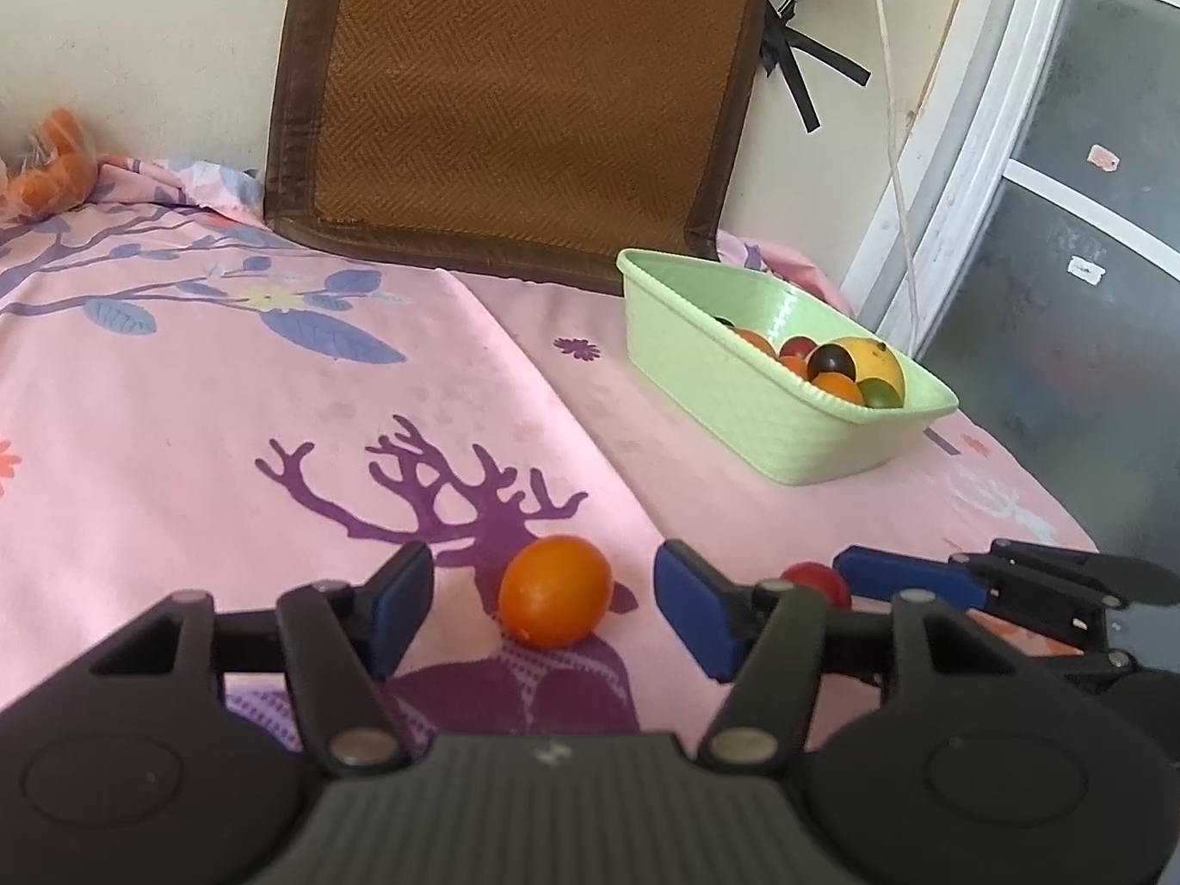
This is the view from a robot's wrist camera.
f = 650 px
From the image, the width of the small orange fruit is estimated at 2.9 cm.
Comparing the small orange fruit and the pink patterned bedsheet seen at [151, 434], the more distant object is the pink patterned bedsheet.
